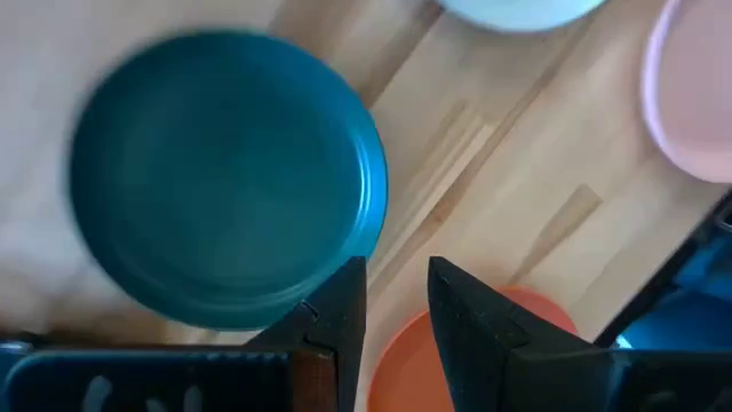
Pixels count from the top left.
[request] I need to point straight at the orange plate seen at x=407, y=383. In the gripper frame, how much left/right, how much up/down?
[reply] Right 0.024 meters, then down 0.206 meters
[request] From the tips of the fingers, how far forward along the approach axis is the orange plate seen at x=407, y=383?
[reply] 0.162 meters
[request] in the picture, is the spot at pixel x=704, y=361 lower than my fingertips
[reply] Yes
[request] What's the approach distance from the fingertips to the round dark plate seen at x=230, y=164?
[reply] 0.155 meters
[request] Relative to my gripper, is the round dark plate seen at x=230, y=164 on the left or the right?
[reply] Left
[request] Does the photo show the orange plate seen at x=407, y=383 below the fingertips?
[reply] Yes
